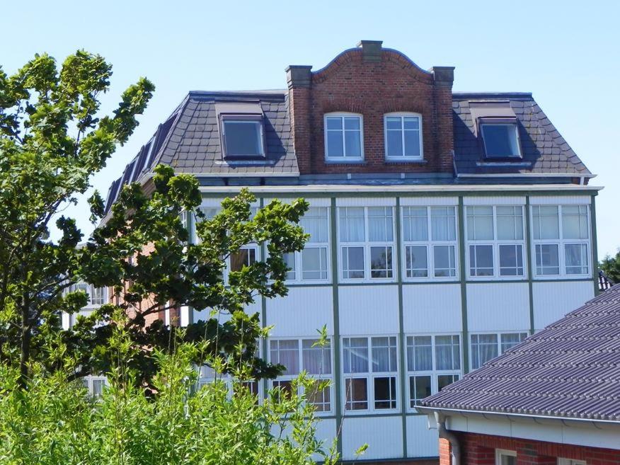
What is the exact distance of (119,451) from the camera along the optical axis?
18.9 ft

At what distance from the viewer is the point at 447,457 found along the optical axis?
1330 centimetres

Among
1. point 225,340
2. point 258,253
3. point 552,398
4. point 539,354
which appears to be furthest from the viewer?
point 258,253

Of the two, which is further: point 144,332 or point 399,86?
point 399,86

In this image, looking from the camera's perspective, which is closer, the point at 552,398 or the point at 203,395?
the point at 203,395

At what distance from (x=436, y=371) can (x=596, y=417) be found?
16.4m

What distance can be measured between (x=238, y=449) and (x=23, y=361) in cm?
963

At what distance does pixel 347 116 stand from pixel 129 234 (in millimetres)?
13583

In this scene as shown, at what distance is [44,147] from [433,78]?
52.3 ft

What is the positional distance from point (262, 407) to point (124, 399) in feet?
2.56

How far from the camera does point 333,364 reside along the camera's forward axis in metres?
25.8

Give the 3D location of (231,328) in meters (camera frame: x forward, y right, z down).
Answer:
(16.19, -1.16, 1.42)

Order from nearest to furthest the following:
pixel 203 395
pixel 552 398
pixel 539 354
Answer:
pixel 203 395 < pixel 552 398 < pixel 539 354

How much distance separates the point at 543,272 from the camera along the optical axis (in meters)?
27.2

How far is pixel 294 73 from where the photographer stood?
94.4ft

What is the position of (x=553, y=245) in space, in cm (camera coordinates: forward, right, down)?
(2728, 610, 32)

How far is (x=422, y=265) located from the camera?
26.7 m

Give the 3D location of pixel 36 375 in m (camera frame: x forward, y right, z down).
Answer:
(6.98, -1.75, 0.92)

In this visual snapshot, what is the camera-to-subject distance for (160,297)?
16422mm

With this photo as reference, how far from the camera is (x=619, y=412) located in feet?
32.3

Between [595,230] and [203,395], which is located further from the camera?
[595,230]

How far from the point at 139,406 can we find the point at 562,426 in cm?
594

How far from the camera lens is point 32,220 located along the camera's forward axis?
50.7 feet
